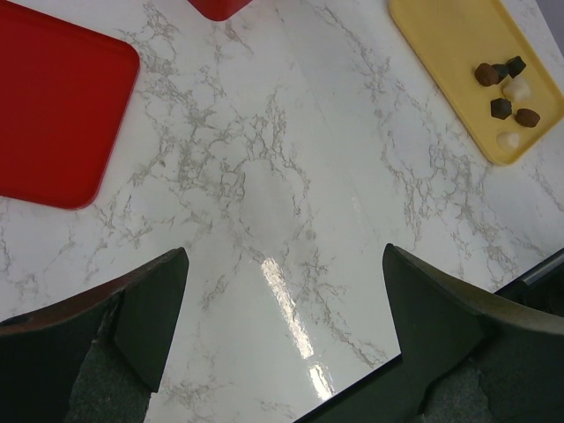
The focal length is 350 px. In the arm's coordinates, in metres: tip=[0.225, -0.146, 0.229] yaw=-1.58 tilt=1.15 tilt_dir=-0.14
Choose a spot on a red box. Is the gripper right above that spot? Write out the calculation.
Red box: pixel (220, 12)
Spot straight below the gripper: (221, 282)
Error right in the image ≈ -0.019 m
Error up in the image ≈ 0.305 m
Image right, in the arm's axes = (cos(yaw), sin(yaw)) = (cos(-1.58), sin(-1.58)) = (-0.009, -1.000)
Image up, in the arm's axes = (-sin(yaw), cos(yaw)) = (1.000, -0.009)
Move = error right * image right + error up * image up = -0.019 * (-0.009, -1.000) + 0.305 * (1.000, -0.009) = (0.305, 0.016) m
New position = tip + move = (0.225, -0.146) + (0.305, 0.016) = (0.530, -0.130) m
Length of the move = sqrt(0.305^2 + 0.016^2) = 0.305 m
Lined up (within 0.02 m)? 0.305 >= 0.02, so no
